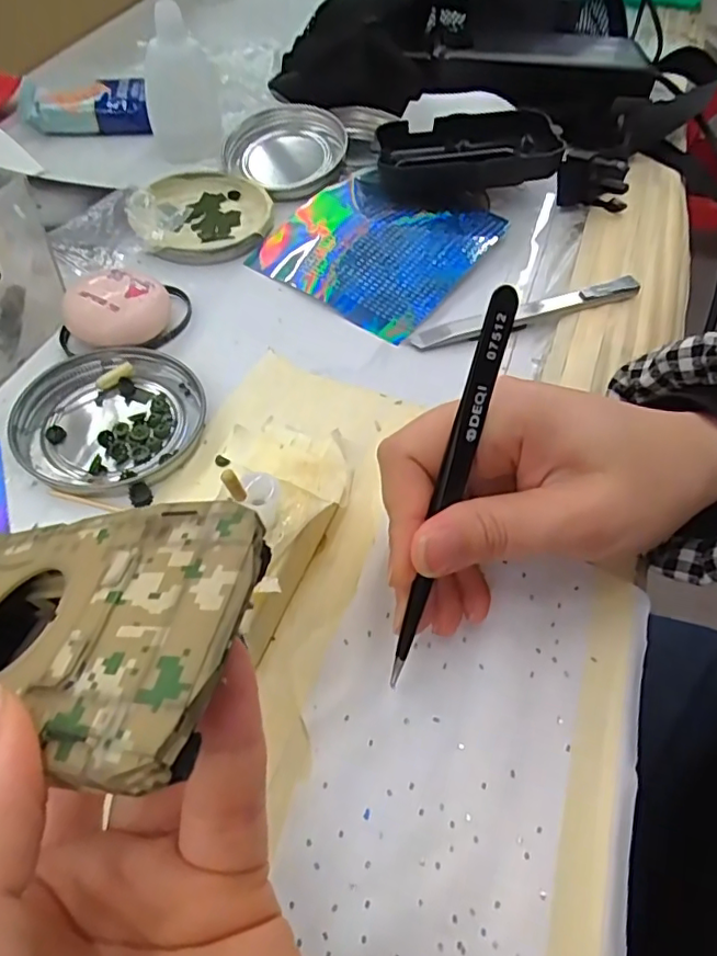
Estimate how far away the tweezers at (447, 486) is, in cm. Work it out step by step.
Opposite edges: (508, 286), (391, 686)
Actual size across the line of sight ~ 13.4 cm
Size in pixels = sqrt((508 - 391)**2 + (686 - 286)**2) = 417 px
Focal length ~ 610 px
Distance = focal length * actual size / size in pixels = 610 * 13.4 / 417 = 19.6 cm
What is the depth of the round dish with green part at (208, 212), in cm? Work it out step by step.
Opposite edges: (127, 217), (272, 217)
Actual size across the line of sight ~ 8.5 cm
Size in pixels = 272 - 127 = 145 px
Distance = focal length * actual size / size in pixels = 610 * 8.5 / 145 = 35.8 cm
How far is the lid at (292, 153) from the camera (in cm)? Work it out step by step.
Opposite edges: (222, 152), (346, 152)
Actual size across the line of sight ~ 7.8 cm
Size in pixels = 346 - 222 = 124 px
Distance = focal length * actual size / size in pixels = 610 * 7.8 / 124 = 38.4 cm
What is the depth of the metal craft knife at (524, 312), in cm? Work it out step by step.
Opposite edges: (410, 344), (640, 285)
Actual size across the line of sight ~ 12.4 cm
Size in pixels = sqrt((640 - 410)**2 + (344 - 285)**2) = 237 px
Distance = focal length * actual size / size in pixels = 610 * 12.4 / 237 = 31.9 cm
